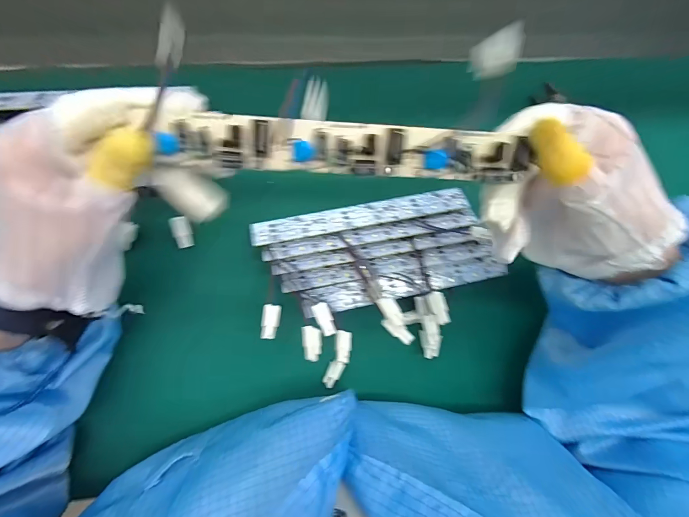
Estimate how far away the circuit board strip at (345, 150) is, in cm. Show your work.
Edges: (181, 143), (530, 150)
True size ~ 16.9 cm
Apparent size = sqrt((530 - 181)**2 + (150 - 143)**2) = 349 px
Focal length ~ 350 px
Distance from the camera = focal length * true size / apparent size = 350 * 16.9 / 349 = 16.9 cm
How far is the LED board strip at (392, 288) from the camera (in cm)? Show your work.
Edges: (305, 307), (504, 265)
True size ~ 18.6 cm
Apparent size = sqrt((504 - 305)**2 + (307 - 265)**2) = 203 px
Distance from the camera = focal length * true size / apparent size = 350 * 18.6 / 203 = 32.1 cm
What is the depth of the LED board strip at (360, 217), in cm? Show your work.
Edges: (250, 236), (465, 196)
True size ~ 19.4 cm
Apparent size = sqrt((465 - 250)**2 + (236 - 196)**2) = 219 px
Distance from the camera = focal length * true size / apparent size = 350 * 19.4 / 219 = 31.0 cm
